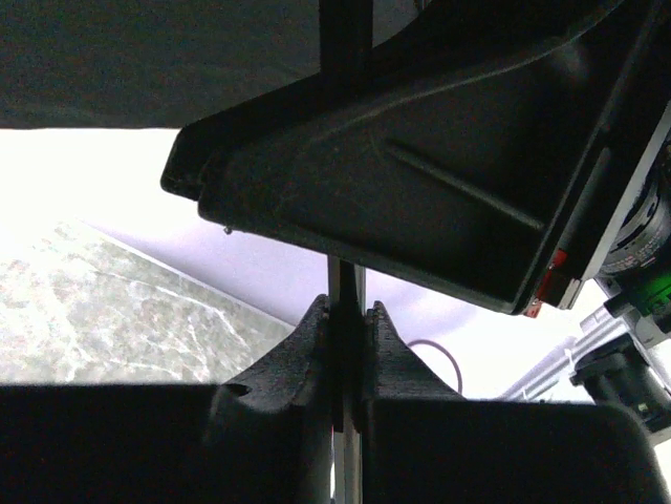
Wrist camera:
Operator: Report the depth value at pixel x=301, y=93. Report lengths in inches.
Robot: Close to 3.5 in.
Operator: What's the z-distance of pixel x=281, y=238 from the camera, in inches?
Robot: About 3.4 in.
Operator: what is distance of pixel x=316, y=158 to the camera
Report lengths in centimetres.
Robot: Maybe 8.4 cm.
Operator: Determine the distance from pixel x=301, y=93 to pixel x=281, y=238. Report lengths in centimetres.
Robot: Around 2.9 cm.
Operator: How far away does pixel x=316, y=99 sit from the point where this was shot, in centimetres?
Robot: Its depth is about 8.6 cm.
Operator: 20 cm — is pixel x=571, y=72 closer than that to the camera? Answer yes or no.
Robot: Yes
